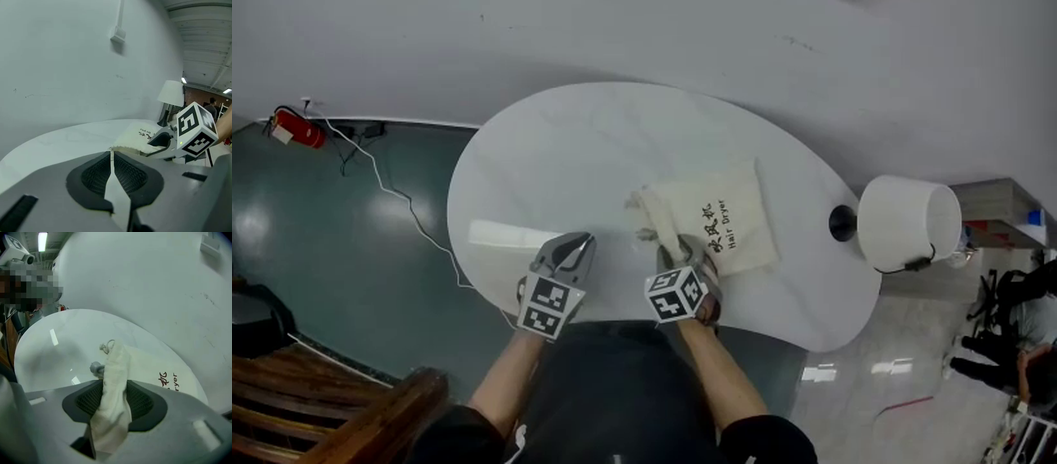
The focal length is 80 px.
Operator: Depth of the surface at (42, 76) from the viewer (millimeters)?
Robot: 239 millimetres
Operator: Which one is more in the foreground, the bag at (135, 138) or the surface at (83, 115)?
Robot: the bag at (135, 138)
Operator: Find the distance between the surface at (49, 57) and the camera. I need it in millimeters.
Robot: 223 millimetres
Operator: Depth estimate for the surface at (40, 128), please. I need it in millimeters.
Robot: 296 millimetres
